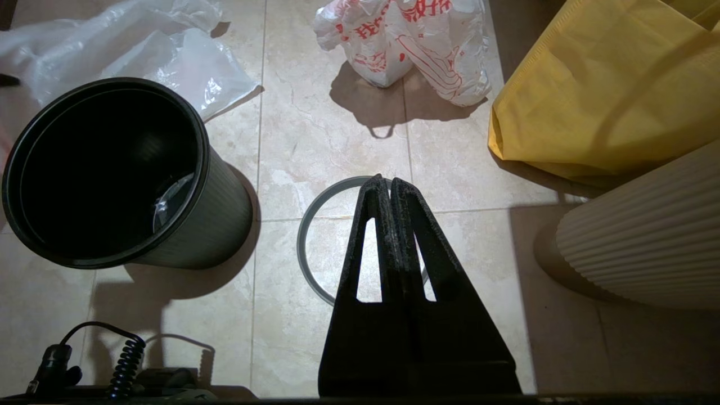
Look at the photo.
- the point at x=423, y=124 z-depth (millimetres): 732
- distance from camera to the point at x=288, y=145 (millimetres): 727
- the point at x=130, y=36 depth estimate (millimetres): 798
